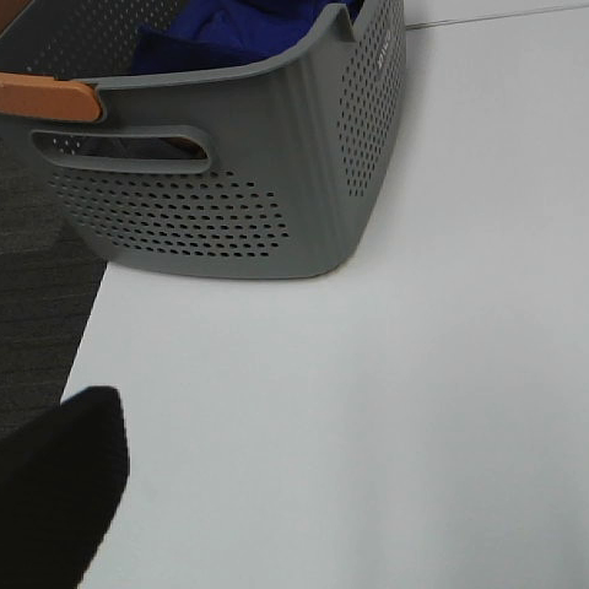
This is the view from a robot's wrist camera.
Question: Teleop check — nudging the hand 200 mm forward, would it still be short of the grey perforated basket near (258, 184)? Yes or no?
Answer: Yes

Question: The grey perforated basket near (258, 184) is on the left or the right of the end effector?
Answer: Left

Question: how much up/down does the arm need to go, in the end effector's frame, to face the orange-brown handle near (36, 97) straight on
Answer in millimeters.
Answer: Up: 40 mm

Question: The orange-brown handle near (36, 97), left of the hand or right of it?
Answer: Left

Question: would 500 mm of forward travel leave the gripper short of the orange-brown handle near (36, 97)
Yes or no?
Answer: No

